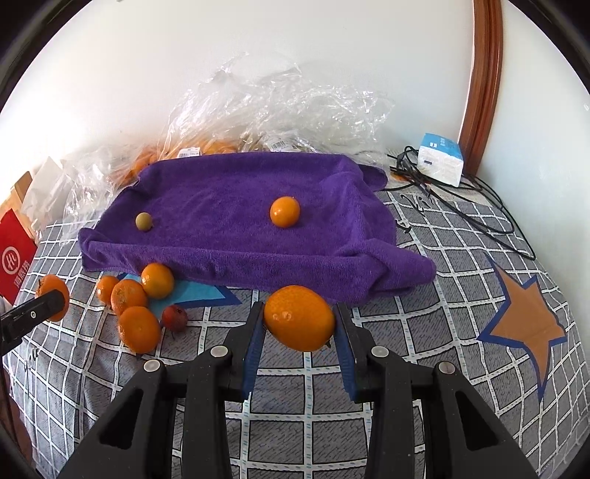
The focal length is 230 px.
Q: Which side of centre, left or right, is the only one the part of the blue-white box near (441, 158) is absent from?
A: Left.
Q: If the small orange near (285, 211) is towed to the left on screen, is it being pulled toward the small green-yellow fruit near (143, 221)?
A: Yes.
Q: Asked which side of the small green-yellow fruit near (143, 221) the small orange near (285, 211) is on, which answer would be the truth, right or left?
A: Right.
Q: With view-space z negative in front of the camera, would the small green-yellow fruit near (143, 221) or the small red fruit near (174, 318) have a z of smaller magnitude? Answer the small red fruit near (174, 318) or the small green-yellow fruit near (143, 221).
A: The small red fruit.
